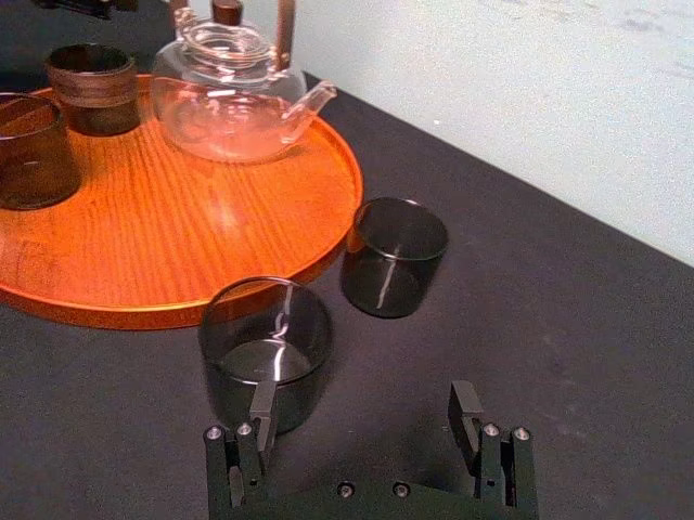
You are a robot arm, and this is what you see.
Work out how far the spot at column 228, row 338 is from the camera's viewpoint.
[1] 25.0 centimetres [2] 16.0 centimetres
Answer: 1
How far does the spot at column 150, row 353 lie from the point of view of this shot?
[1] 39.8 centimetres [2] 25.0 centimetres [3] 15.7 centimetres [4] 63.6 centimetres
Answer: 2
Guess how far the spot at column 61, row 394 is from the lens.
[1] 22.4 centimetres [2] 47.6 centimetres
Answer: 1
